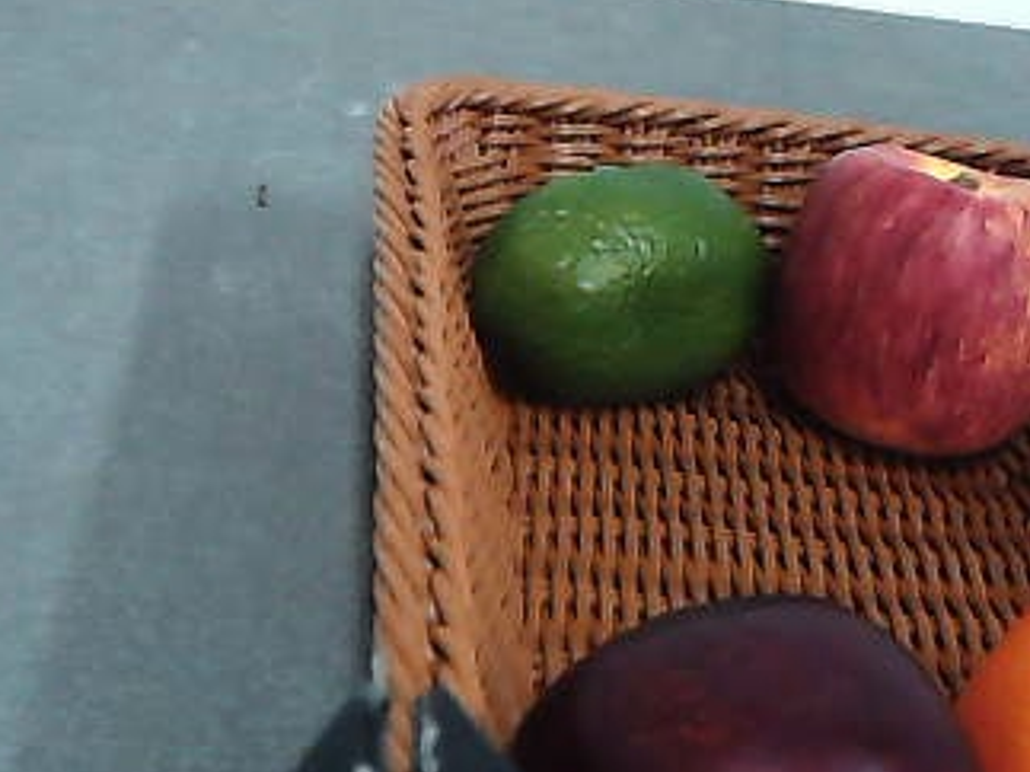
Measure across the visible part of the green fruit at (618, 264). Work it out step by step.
Actual size ≈ 5.7 cm
Endpoints: (612, 166), (627, 398)
Size in pixels = √((627 − 612)² + (398 − 166)²) = 232 px
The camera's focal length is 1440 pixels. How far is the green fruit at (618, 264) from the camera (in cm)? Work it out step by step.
Distance = focal length × actual size / size in pixels = 1440 × 5.7 / 232 = 35.4 cm
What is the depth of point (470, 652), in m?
0.209
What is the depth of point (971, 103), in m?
0.642
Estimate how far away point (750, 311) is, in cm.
35.7
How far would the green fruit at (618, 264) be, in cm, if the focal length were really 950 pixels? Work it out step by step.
Distance = focal length × actual size / size in pixels = 950 × 5.7 / 232 = 23.3 cm
